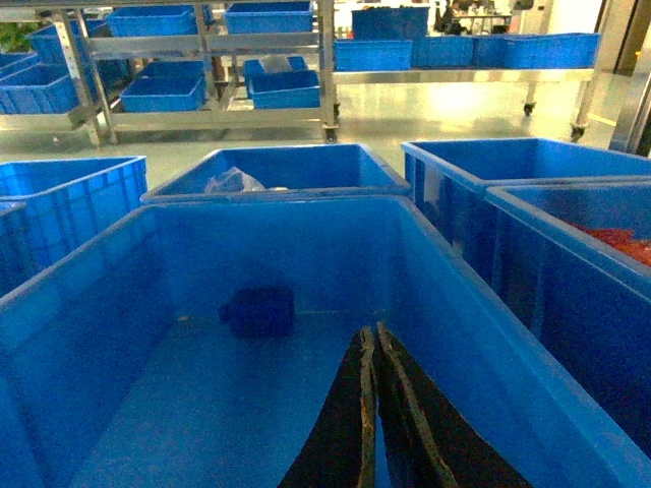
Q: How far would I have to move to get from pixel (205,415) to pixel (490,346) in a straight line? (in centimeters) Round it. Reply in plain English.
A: Best guess: 28 centimeters.
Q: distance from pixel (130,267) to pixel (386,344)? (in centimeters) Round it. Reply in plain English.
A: Best guess: 40 centimeters.
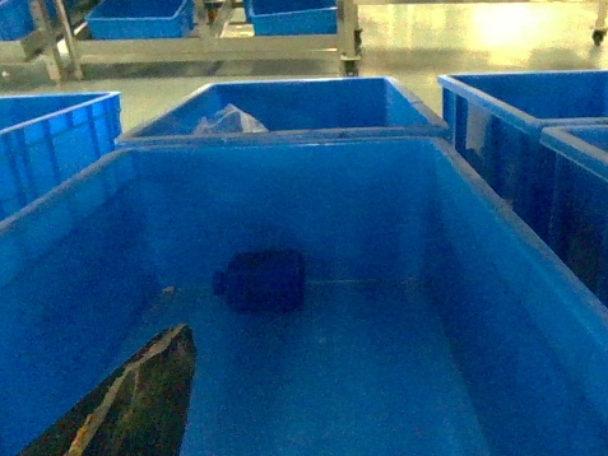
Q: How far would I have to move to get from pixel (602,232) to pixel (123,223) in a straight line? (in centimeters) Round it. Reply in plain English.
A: Best guess: 42 centimeters.
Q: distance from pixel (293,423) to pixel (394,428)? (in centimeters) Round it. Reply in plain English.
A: Best guess: 8 centimeters.
